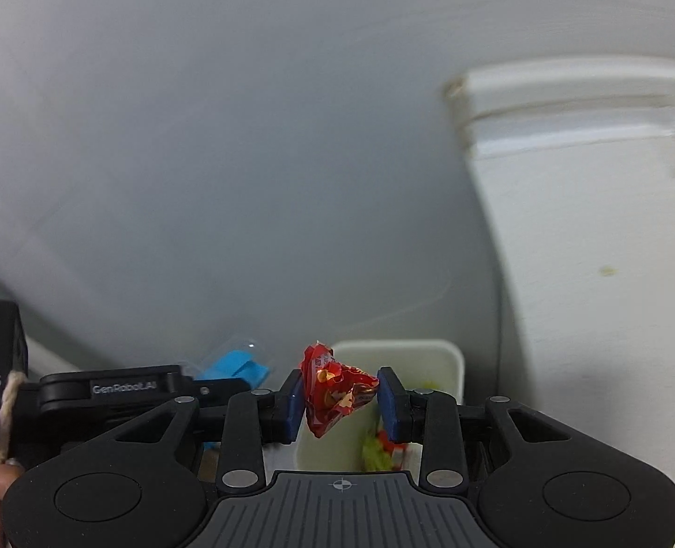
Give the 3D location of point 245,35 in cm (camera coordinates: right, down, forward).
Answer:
(-7.1, -18.6, 21.8)

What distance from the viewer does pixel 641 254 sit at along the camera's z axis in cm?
15.0

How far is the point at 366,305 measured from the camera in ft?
1.523

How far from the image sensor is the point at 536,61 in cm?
20.3

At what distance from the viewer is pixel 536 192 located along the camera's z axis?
208 mm

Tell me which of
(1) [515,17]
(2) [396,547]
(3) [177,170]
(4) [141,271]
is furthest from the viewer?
(4) [141,271]

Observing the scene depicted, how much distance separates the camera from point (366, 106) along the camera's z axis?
0.262 m

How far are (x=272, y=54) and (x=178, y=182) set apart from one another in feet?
0.571

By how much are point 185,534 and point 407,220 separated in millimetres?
336

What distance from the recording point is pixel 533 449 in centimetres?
5.8

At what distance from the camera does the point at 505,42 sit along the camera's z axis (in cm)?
19.9

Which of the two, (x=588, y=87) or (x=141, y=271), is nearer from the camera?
(x=588, y=87)

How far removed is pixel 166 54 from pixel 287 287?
31.6cm

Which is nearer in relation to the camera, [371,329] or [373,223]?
[373,223]

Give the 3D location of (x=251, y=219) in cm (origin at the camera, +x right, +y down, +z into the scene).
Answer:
(-9.3, -5.9, 36.8)

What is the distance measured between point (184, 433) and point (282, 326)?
1.531 ft

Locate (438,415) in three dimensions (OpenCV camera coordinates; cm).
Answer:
(2.5, 3.5, 8.0)

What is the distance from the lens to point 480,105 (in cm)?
24.0

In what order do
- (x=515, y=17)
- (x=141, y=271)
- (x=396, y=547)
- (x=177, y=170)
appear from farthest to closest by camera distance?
(x=141, y=271) → (x=177, y=170) → (x=515, y=17) → (x=396, y=547)

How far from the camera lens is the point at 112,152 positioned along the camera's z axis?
0.308 meters

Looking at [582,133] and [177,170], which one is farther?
[177,170]

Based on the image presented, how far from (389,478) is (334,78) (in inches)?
10.63

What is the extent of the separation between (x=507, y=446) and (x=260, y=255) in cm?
37.5
